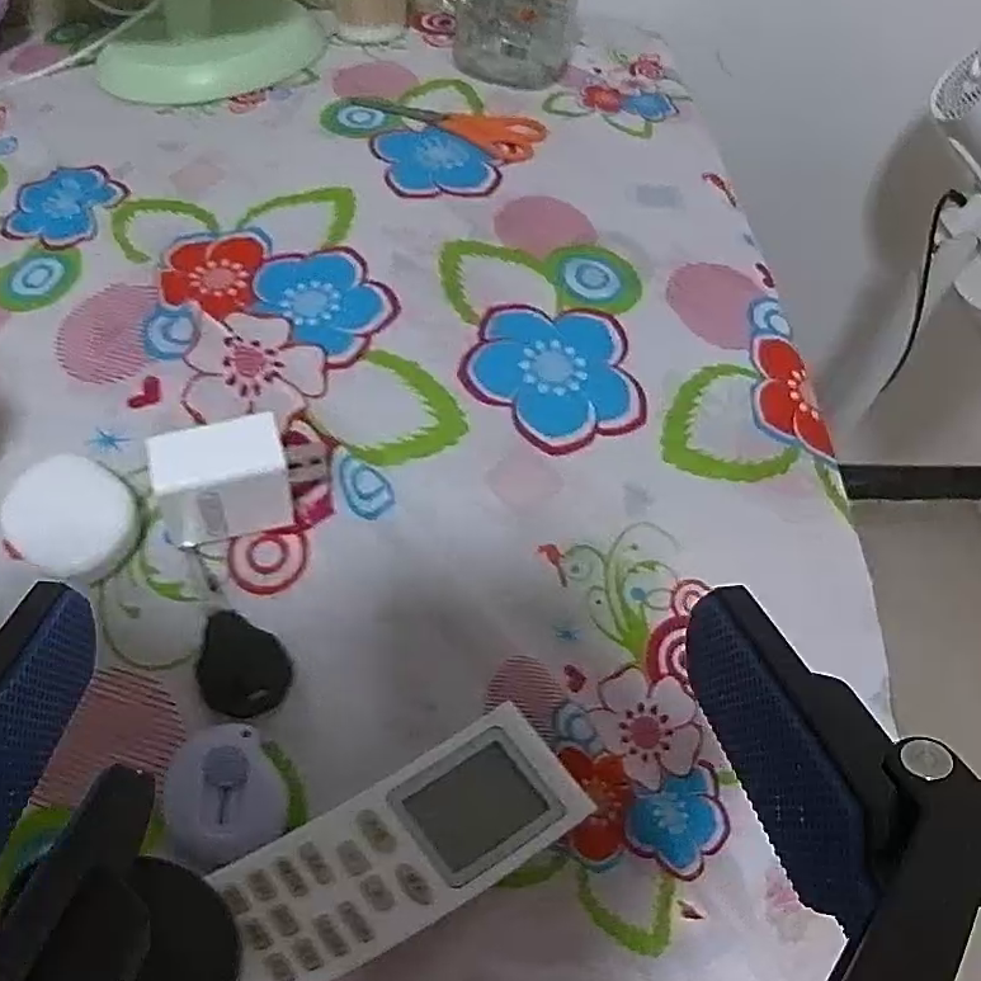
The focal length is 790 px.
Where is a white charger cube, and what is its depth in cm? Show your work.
Position in the image: (218, 481)
Edge pixels: (153, 494), (287, 466)
Size in the image = sqrt((287 - 153)^2 + (494 - 466)^2) = 137 px
Real size ≈ 4.5 cm
Depth = focal length * real size / size in the image = 790 * 4.5 / 137 = 25.9 cm
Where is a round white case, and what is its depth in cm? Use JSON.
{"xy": [69, 515], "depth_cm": 25.9}
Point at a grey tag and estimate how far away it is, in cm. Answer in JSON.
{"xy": [225, 792], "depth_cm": 20.4}
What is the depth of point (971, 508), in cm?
109.1
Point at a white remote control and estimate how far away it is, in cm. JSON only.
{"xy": [409, 843], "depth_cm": 18.7}
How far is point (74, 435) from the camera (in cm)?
30.4
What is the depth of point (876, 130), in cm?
63.1
